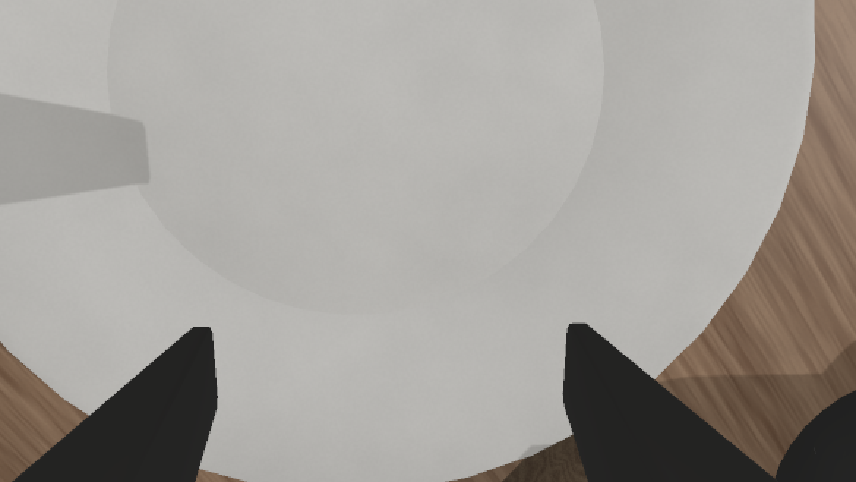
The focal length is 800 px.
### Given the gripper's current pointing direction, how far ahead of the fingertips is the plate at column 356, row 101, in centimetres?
In the gripper's forward direction, the gap from the tips to the plate at column 356, row 101 measures 9.1 cm.

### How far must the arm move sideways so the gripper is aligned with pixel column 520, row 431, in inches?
The TCP must translate sideways to align with pixel column 520, row 431, by 1.5 in right.

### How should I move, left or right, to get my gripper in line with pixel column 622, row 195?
To bring the tool in line with pixel column 622, row 195, nudge it right.

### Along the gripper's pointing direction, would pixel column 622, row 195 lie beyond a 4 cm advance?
yes

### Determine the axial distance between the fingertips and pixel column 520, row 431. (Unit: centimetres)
In the gripper's forward direction, the gap from the tips to pixel column 520, row 431 measures 8.0 cm.

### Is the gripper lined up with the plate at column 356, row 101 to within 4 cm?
yes

